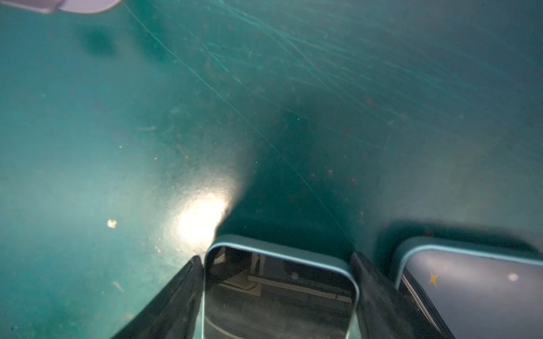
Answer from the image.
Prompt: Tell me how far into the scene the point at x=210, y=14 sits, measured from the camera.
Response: Roughly 8.5 centimetres

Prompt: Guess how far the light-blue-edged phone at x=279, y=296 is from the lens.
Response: Roughly 8.9 centimetres

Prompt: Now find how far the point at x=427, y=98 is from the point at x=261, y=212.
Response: Roughly 8.8 centimetres

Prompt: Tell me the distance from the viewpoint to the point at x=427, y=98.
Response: Roughly 8.0 centimetres

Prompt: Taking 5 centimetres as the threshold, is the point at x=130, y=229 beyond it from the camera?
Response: Yep

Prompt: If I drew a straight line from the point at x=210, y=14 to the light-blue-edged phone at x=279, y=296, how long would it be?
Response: Roughly 12.4 centimetres

